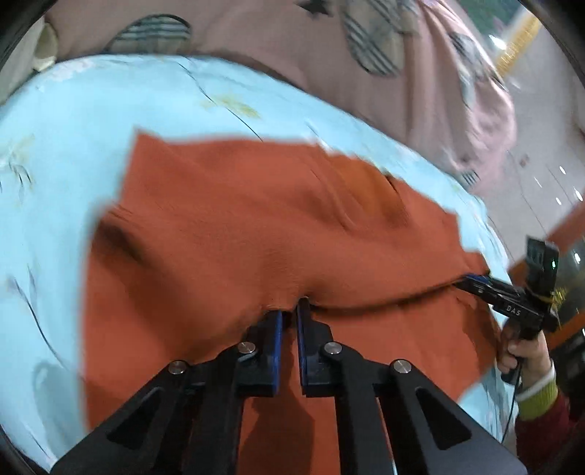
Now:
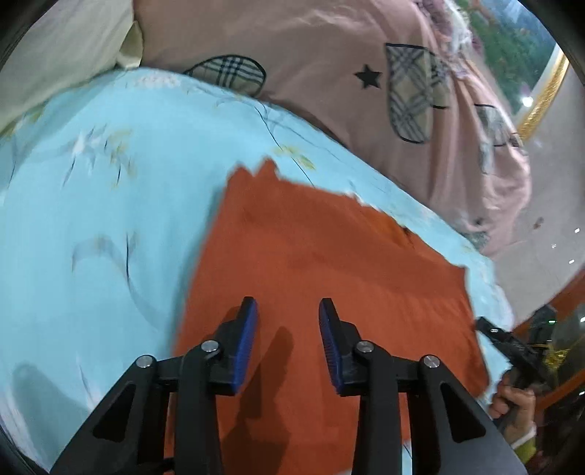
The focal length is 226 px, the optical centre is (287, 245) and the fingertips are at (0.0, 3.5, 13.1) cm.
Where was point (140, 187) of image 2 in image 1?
[40, 198]
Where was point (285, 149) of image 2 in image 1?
[218, 100]
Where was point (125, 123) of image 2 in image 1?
[28, 129]
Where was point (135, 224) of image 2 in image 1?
[33, 247]
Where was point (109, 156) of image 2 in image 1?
[13, 174]
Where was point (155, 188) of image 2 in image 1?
[51, 193]
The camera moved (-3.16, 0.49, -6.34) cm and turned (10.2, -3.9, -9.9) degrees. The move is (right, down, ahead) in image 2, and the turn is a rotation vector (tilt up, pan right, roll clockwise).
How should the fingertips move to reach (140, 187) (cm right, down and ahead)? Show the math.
In image 1: (40, 198)
Lens distortion: too large to triangulate
Estimated depth ~ 15.6 cm
Right of the camera ~ -12.4 cm
Down from the camera ~ -4.8 cm
From the fingertips = (right, down, depth) - fingertips = (-12.4, -4.8, 15.6) - (0.0, 3.5, 13.1) = (-12.4, -8.3, 2.5) cm
Between the fingers? no
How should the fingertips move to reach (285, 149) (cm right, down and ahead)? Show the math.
In image 1: (218, 100)
Lens distortion: too large to triangulate
Estimated depth ~ 28.6 cm
Right of the camera ~ -0.3 cm
Down from the camera ~ -13.0 cm
From the fingertips = (right, down, depth) - fingertips = (-0.3, -13.0, 28.6) - (0.0, 3.5, 13.1) = (-0.3, -16.5, 15.5) cm
Between the fingers? no
